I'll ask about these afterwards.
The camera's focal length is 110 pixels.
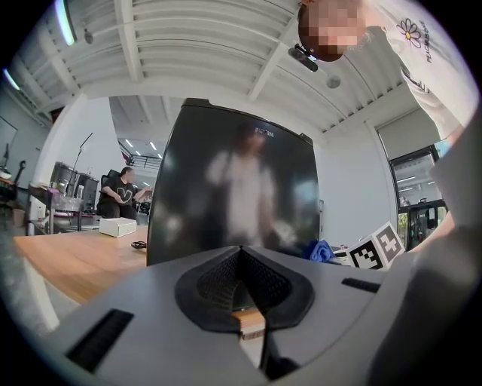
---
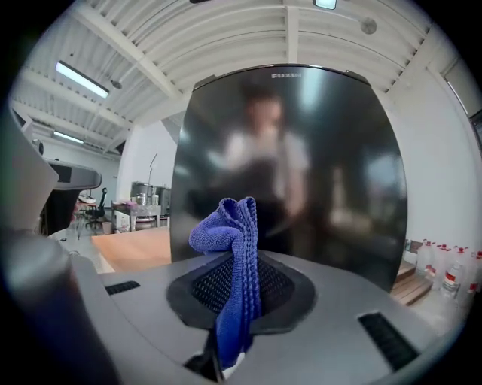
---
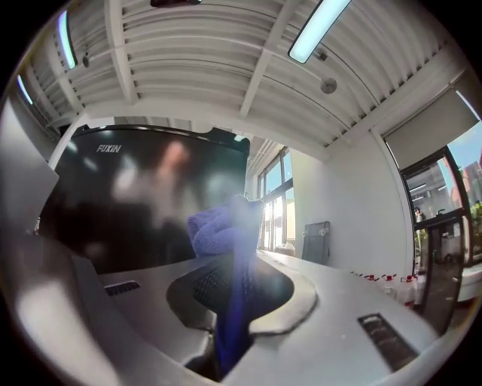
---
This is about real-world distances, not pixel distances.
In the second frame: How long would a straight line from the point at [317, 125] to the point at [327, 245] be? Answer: 0.149 m
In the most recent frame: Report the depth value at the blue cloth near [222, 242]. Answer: 0.092 m
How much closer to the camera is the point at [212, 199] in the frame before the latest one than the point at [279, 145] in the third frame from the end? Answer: 0.118 m
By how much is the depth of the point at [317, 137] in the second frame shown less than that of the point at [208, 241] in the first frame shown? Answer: 0.067 m
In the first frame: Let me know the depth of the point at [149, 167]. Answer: 5.253 m
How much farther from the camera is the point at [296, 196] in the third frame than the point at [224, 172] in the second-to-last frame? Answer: 2.846 m
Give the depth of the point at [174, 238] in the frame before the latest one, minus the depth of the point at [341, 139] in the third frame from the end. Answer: -1.635 m
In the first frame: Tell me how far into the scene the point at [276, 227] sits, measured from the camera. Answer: 0.230 m
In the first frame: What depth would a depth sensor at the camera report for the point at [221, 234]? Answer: 0.195 m
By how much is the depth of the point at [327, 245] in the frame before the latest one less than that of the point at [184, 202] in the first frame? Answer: 0.081 m
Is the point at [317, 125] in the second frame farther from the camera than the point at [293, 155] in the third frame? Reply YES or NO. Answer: NO
